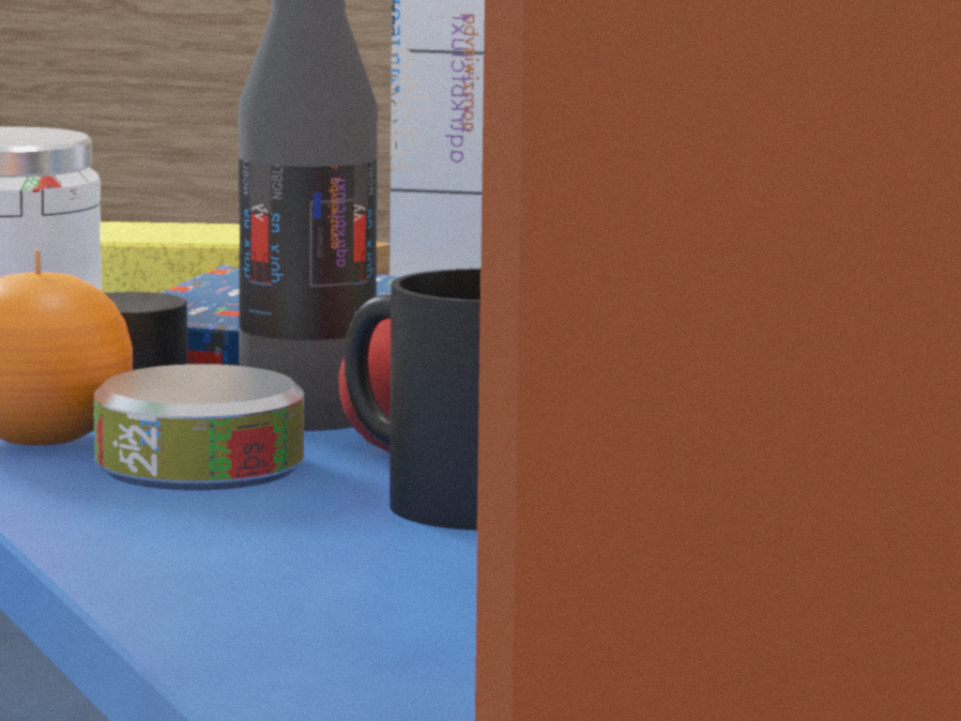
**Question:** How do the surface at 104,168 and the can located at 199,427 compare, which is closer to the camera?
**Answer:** the can located at 199,427

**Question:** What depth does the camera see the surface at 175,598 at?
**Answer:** 1.00 m

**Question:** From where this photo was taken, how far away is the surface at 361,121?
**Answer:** 1.24 m

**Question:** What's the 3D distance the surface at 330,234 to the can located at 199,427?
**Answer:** 0.14 m

